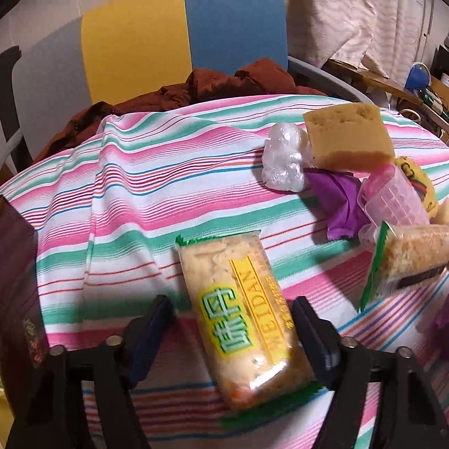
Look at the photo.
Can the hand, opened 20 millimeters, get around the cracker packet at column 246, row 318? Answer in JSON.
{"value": false}
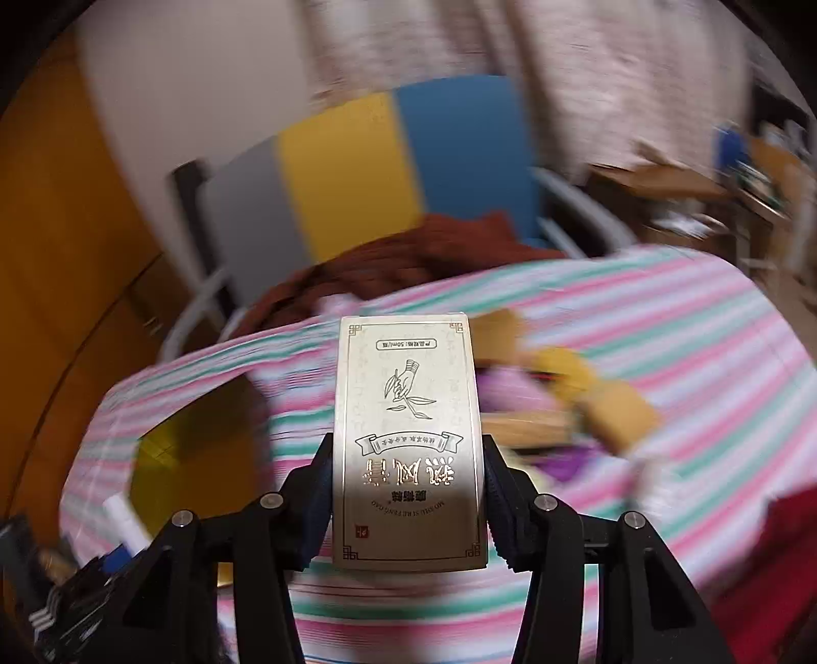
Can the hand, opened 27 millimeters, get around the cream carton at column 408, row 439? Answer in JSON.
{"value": false}
